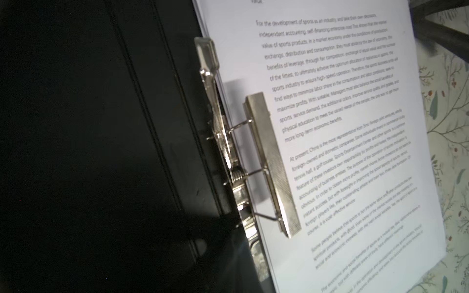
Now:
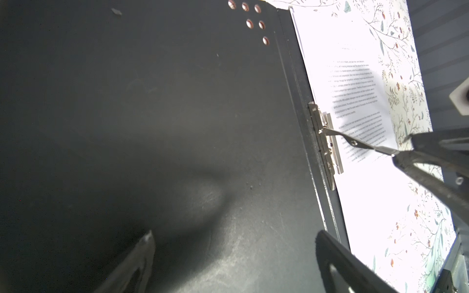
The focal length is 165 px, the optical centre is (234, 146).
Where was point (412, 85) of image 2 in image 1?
out of view
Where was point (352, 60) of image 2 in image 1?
out of view
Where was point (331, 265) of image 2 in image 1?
on the gripper
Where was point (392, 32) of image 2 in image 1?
out of view
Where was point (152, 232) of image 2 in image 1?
moved
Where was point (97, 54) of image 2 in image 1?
out of view
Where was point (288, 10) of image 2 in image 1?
out of view
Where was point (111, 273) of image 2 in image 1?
on the gripper
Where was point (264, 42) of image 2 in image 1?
out of view
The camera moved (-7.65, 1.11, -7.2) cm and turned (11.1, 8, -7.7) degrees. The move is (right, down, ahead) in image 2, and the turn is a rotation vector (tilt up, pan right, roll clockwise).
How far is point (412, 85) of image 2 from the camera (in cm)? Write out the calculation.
Same point in image 1: out of view, so can't triangulate
Depth: about 41.2 cm
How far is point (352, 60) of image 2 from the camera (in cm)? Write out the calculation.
Same point in image 1: out of view, so can't triangulate
Depth: about 25.7 cm
